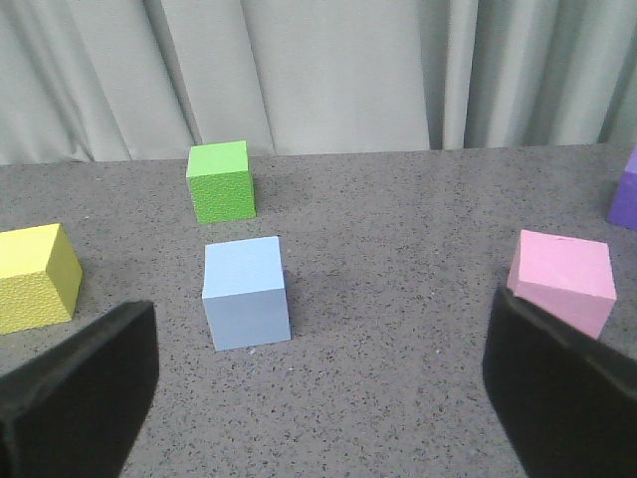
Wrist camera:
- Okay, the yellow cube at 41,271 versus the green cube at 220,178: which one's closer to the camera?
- the yellow cube
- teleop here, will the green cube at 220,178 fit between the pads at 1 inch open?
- no
